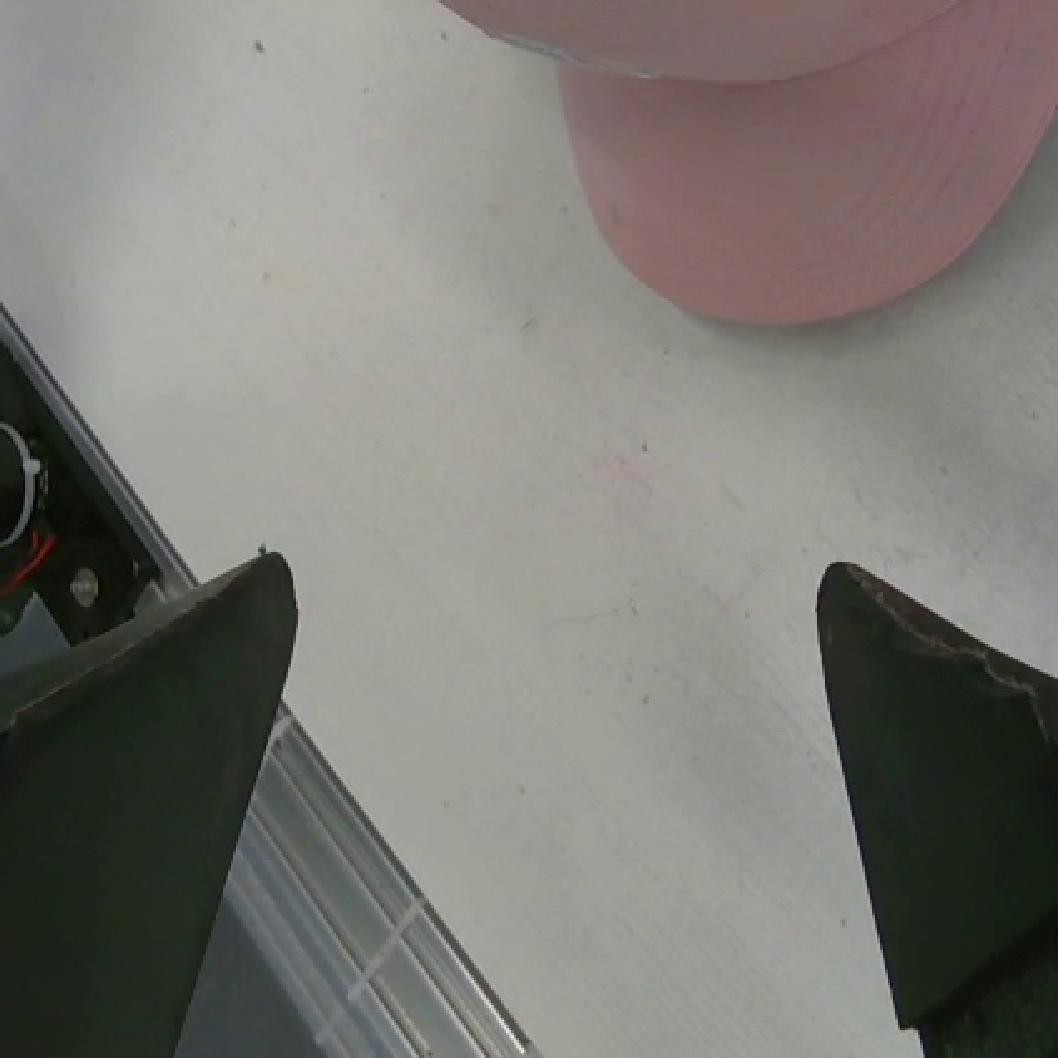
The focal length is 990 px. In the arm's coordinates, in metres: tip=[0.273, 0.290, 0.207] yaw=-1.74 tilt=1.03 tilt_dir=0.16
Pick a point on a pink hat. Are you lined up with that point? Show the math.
Pink hat: pixel (853, 33)
Spot straight below the gripper: (859, 555)
Error right in the picture ≈ 0.034 m
Error up in the picture ≈ 0.101 m
Picture right, in the arm's axes = (cos(yaw), sin(yaw)) = (cos(-1.74), sin(-1.74)) = (-0.168, -0.986)
Picture up, in the arm's axes = (-sin(yaw), cos(yaw)) = (0.986, -0.168)
Move = error right · picture right + error up · picture up = 0.034 · (-0.168, -0.986) + 0.101 · (0.986, -0.168) = (0.094, -0.050) m
Target = tip + move = (0.273, 0.290) + (0.094, -0.050) = (0.367, 0.240) m
Distance to move = √(0.094² + (-0.050)²) = 0.106 m
Lined up (within 0.02 m)? 0.106 ≥ 0.02, so no
